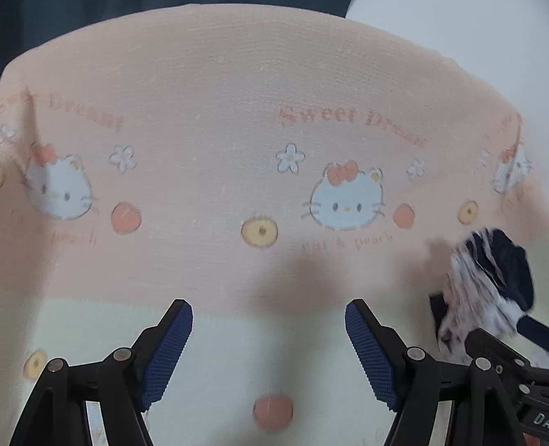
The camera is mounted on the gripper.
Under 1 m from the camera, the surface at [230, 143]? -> Yep
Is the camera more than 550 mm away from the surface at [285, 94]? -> Nope
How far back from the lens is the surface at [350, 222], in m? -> 0.521 m
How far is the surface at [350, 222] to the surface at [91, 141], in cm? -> 54.2 cm
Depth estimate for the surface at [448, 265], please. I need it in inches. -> 19.2 in
